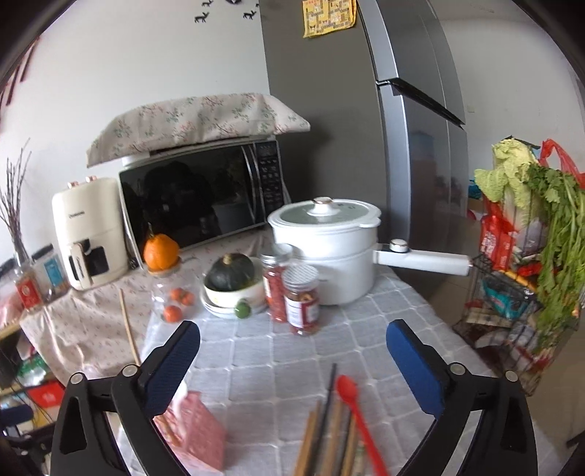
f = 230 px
How far away does the white electric pot at (329, 245) sit from the point where this was shot?
Answer:
38.5 cm
Which is nearer in depth, the holder at (197, 428) or the loose chopsticks at (333, 441)?
Answer:
The holder
In this picture, how far from the camera is the spot at pixel (204, 79)?
Answer:
64.5 cm
depth from camera for the spot at pixel (165, 400)
Answer:
6.5 cm
camera to the spot at pixel (157, 207) distance pls
Answer:
46.2 cm
Identify the one closer to the camera: the spot at pixel (214, 355) or the spot at pixel (352, 142).
Answer:
The spot at pixel (214, 355)
